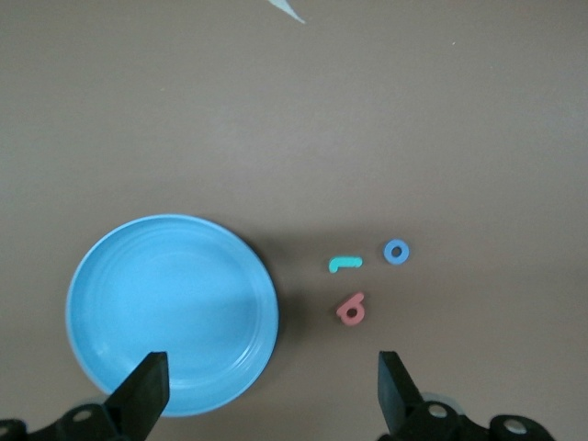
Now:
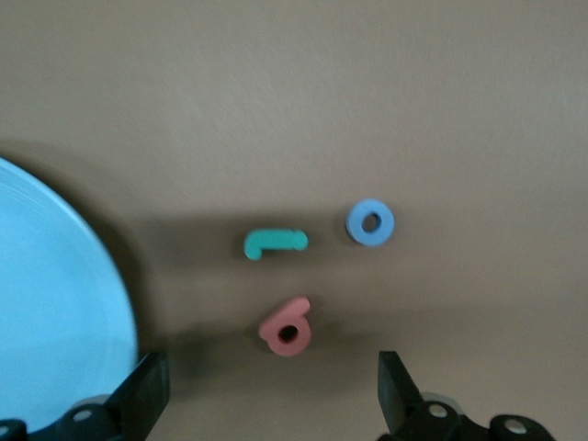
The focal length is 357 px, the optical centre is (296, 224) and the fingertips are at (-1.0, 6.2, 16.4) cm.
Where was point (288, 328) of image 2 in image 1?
[352, 309]
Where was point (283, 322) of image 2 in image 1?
[349, 306]
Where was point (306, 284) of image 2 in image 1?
[361, 285]
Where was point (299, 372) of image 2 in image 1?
[357, 335]
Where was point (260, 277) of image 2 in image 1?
[336, 281]
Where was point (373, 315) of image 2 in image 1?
[399, 302]
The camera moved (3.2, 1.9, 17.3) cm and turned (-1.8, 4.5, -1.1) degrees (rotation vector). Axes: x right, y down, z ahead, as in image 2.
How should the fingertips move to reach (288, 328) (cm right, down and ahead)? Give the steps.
Same point in image 1: (352, 309)
Lens distortion: small
Corrected for the turn = (352, 309) rotated by (1.8, -4.5, 1.1) degrees = (322, 297)
Shift in x = 322 − 288 = 34 px
Pixels from centre = 322 − 296 = 26 px
Depth = (focal length × move right − pixels from centre × move ahead) ÷ shift = (357 × 3.2 − 26 × 17.3) ÷ 34 = (1142.4 − 449.8) ÷ 34 = 692.6 ÷ 34 = 20.4 cm
Right of the camera = (x − centre x) × depth ÷ focal length = (288 − 296) × 20.4 ÷ 357 = -0.5 cm
Down from the camera = (y − centre y) × depth ÷ focal length = (328 − 224) × 20.4 ÷ 357 = 5.9 cm
From the fingertips = (right, down, depth) − fingertips = (-0.5, 5.9, 20.4) − (-1.0, 6.2, 16.4) = (0.5, -0.3, 4.0) cm
If I closed now, would that point be between the fingertips? no
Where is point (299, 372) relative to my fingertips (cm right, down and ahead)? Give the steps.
Same point in image 1: (357, 335)
Lens distortion: small
Corrected for the turn = (357, 335) rotated by (1.8, -4.5, 1.1) degrees = (326, 323)
Shift in y = 323 − 372 = -49 px
Pixels from centre = 323 − 224 = 99 px
Depth = (focal length × move down − pixels from centre × move ahead) ÷ shift = (357 × 1.9 − 99 × 17.3) ÷ (-49) = (678.3 − 1712.7) ÷ (-49) = -1034.4 ÷ (-49) = 21.1 cm
Right of the camera = (x − centre x) × depth ÷ focal length = (299 − 296) × 21.1 ÷ 357 = 0.2 cm
Down from the camera = (y − centre y) × depth ÷ focal length = (372 − 224) × 21.1 ÷ 357 = 8.7 cm
From the fingertips = (right, down, depth) − fingertips = (0.2, 8.7, 21.1) − (-1.0, 6.2, 16.4) = (1.2, 2.5, 4.7) cm
If I closed now, would that point be between the fingertips? no
